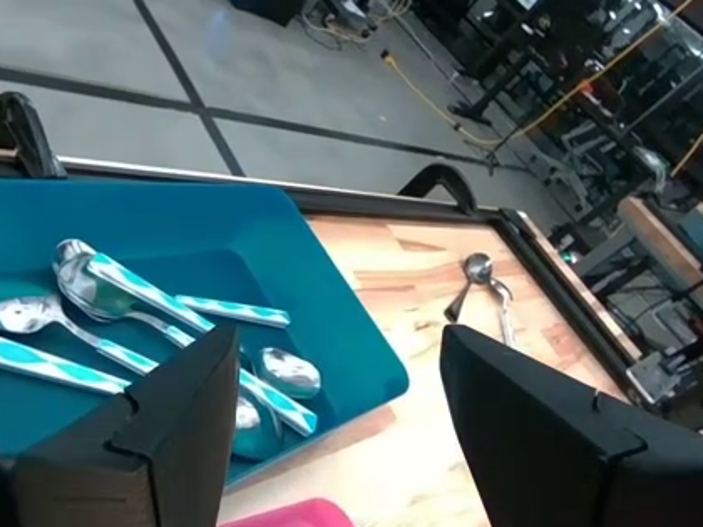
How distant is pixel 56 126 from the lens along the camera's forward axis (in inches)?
64.28

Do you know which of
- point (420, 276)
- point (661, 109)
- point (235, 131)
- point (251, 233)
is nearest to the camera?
point (251, 233)

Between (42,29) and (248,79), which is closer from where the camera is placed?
(42,29)

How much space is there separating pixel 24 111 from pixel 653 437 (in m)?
0.391

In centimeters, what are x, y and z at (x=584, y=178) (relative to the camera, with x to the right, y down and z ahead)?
(208.0, -77.3, 511.5)

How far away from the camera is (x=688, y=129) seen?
14.148ft

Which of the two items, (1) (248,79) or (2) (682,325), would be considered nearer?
(1) (248,79)

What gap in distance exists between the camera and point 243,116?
2.466 meters

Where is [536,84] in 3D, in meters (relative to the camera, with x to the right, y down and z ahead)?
(1.646, -1.618, 5.054)

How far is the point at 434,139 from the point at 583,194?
6.063 ft

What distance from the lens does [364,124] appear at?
11.005ft

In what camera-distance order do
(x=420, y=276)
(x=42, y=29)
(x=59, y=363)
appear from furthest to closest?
(x=42, y=29) → (x=420, y=276) → (x=59, y=363)

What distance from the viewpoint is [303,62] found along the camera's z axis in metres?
3.406

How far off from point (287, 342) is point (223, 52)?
2.707 meters

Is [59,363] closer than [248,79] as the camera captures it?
Yes

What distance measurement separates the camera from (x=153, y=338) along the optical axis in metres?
0.333

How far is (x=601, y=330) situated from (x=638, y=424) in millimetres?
858

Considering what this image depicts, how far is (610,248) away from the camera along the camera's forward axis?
7.693ft

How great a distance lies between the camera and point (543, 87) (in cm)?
502.7

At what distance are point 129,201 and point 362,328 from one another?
18.0cm

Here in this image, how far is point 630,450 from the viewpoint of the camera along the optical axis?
0.063 metres

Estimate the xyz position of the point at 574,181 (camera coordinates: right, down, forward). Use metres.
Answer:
(2.002, -0.748, 5.141)

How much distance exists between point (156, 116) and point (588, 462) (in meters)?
2.191
